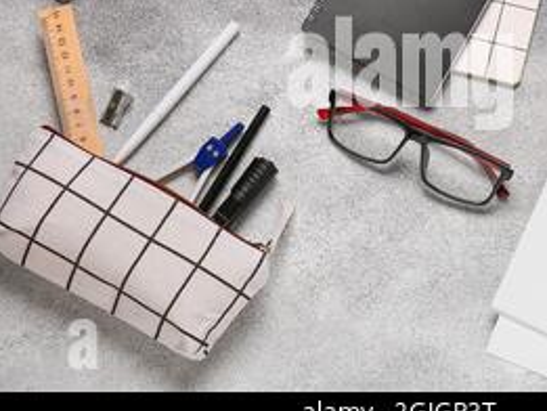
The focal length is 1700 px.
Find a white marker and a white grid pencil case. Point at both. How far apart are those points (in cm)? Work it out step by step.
White marker: at (177, 93), depth ≈ 116.7 cm
White grid pencil case: at (128, 246), depth ≈ 110.1 cm
Offset across the image ≈ 10.2 cm
Depth offset = 116.7 - 110.1 = 6.6 cm
Distance = sqrt(offset across the image^2 + depth offset^2) = sqrt(10.2^2 + 6.6^2) = 12.1 cm
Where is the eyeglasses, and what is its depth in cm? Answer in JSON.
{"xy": [434, 149], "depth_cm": 116.6}
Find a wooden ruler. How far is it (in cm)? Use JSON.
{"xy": [70, 78], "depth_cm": 117.2}
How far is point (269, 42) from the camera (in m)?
1.18
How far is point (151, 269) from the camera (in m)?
1.10
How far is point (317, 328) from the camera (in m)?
1.14
